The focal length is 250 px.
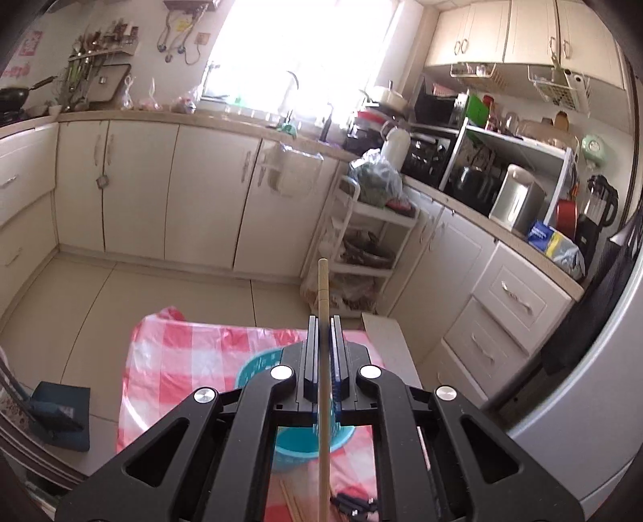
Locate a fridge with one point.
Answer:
(583, 382)

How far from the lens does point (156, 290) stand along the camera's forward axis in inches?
38.70

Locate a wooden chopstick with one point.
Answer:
(322, 289)

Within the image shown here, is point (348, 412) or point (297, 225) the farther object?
point (297, 225)

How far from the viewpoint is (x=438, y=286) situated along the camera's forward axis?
0.939m

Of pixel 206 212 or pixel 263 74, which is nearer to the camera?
pixel 206 212

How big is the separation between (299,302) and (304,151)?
2.456ft

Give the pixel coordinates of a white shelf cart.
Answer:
(362, 241)

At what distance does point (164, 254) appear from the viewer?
3.485 feet

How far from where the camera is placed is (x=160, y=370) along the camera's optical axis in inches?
12.19

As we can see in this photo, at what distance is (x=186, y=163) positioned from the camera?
0.883 m

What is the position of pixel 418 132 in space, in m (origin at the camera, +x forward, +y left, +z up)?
(1.317, -0.624, 0.810)

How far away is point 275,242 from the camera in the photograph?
1.201 meters

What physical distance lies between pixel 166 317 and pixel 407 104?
1600 millimetres

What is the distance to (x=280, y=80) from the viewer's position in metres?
1.265

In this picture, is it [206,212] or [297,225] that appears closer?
[206,212]

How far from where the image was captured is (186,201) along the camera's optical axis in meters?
0.967

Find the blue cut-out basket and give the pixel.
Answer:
[257,366]

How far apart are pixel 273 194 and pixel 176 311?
0.686 m

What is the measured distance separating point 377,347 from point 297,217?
690 mm

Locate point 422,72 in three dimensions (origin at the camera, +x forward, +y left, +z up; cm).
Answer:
(129.2, -74.8, 137.5)
